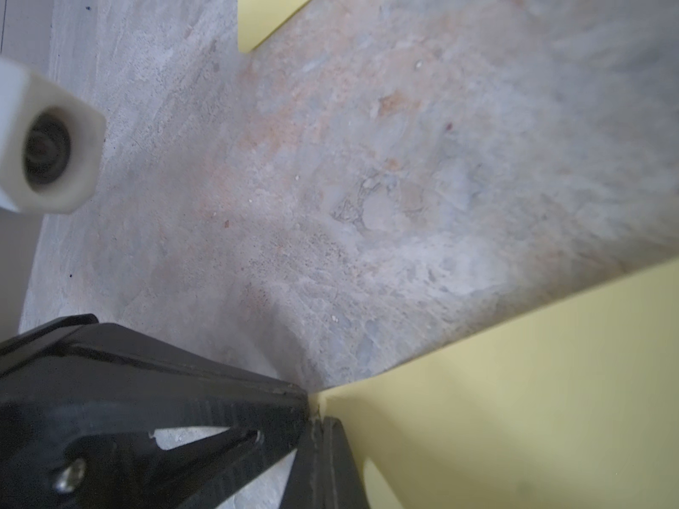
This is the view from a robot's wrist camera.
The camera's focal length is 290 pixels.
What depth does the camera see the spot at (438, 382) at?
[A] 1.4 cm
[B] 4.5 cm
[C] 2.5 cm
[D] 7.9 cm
D
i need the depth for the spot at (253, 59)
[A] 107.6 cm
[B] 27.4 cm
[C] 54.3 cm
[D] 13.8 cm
D
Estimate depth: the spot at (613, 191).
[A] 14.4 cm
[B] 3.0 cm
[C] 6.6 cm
C
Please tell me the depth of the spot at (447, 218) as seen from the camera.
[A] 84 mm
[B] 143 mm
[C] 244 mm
A
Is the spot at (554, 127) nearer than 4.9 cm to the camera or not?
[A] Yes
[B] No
B
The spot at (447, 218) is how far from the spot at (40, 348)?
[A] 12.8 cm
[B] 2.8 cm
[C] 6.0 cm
A
